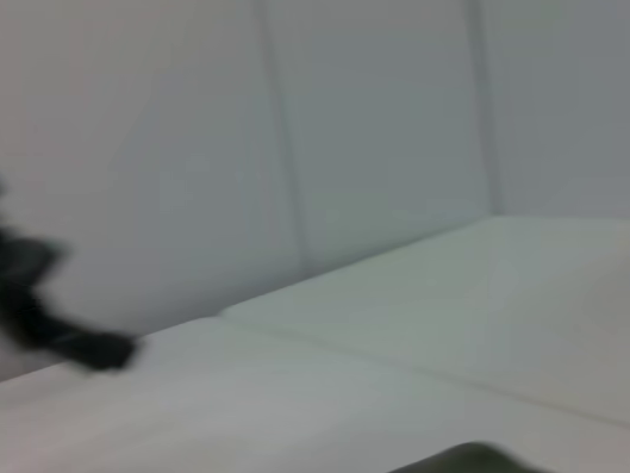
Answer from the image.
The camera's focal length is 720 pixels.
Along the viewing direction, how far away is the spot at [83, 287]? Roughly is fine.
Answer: 88 cm
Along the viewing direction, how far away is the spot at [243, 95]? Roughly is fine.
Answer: 98 cm
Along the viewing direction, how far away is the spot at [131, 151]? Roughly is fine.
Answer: 90 cm
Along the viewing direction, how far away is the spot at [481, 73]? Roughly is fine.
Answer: 120 cm
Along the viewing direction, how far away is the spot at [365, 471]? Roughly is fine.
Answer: 47 cm
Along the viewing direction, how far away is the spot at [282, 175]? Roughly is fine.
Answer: 103 cm
